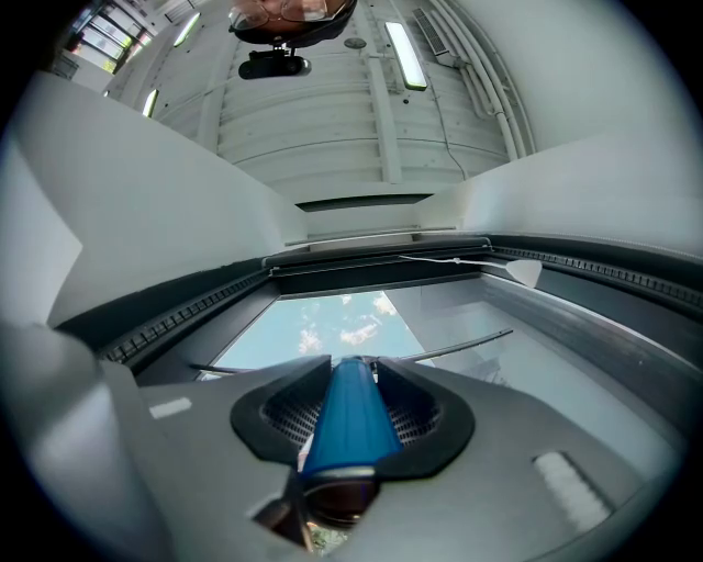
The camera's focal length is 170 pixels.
- Report the depth value at the surface at 452,135. Use cm. Digits only.
= 128.0
- Which one is more distant from the lens: the surface at 453,250 or the surface at 337,198?
= surface at 337,198
- Estimate how far from the lens the surface at 370,123 is. Use cm. Digits only.
= 122.5
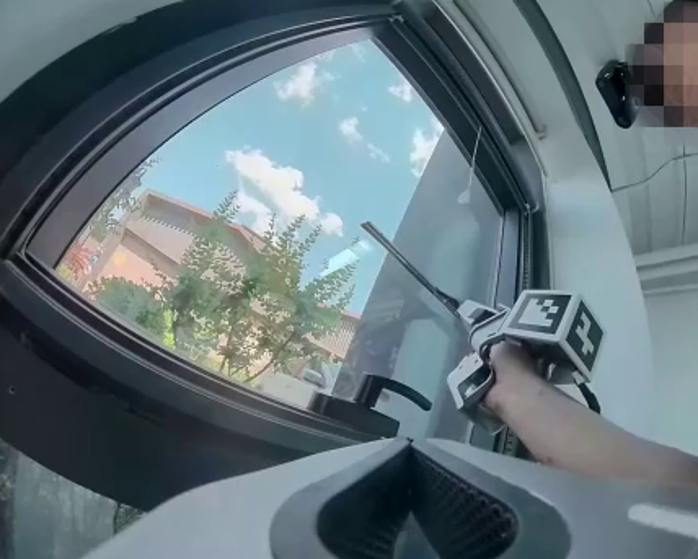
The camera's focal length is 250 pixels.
- Report the depth value at the surface at 481,388. Use cm. Digits only.
= 21.0
- Which one is more distant from the lens: the surface at 176,365 or the surface at 441,119?
= surface at 441,119
- Estimate how far from the lens the surface at 521,431 is. Use cm. Digits only.
= 16.3
